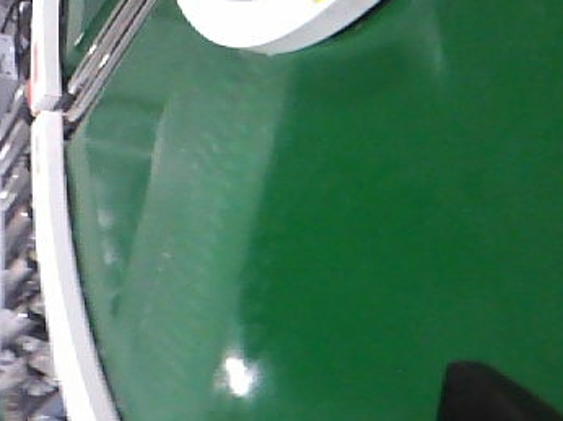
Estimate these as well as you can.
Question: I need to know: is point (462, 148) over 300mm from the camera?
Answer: Yep.

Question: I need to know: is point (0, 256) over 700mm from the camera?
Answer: Yep.

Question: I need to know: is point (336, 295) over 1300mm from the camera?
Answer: Nope.

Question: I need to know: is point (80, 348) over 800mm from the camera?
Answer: Yep.

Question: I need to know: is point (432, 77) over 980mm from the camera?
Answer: Nope.

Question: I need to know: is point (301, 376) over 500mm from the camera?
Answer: Yep.

